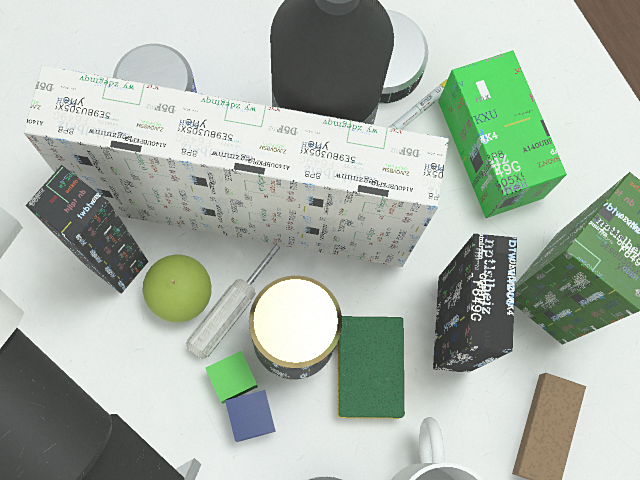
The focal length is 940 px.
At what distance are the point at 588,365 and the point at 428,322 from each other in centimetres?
15.0

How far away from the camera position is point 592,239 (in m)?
0.68

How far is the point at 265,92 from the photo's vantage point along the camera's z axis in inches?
35.59

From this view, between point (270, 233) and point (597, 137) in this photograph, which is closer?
point (270, 233)

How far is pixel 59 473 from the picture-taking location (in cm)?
40.1

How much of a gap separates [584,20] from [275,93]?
1.237ft

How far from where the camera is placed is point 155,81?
2.535 feet

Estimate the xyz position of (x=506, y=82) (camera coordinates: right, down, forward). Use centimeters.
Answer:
(16.5, -13.9, 83.3)

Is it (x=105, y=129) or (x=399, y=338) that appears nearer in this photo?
(x=105, y=129)

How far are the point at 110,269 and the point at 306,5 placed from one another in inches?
11.26

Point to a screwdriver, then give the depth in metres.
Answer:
(225,313), 0.830 metres

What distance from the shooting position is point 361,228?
76.0 cm

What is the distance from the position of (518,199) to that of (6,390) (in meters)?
0.56

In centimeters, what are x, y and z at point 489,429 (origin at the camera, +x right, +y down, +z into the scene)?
(15.0, 16.8, 83.8)

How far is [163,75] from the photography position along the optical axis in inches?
30.47

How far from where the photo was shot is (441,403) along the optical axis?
842 millimetres

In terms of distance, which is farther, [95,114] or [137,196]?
[137,196]

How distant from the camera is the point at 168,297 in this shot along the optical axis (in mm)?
801
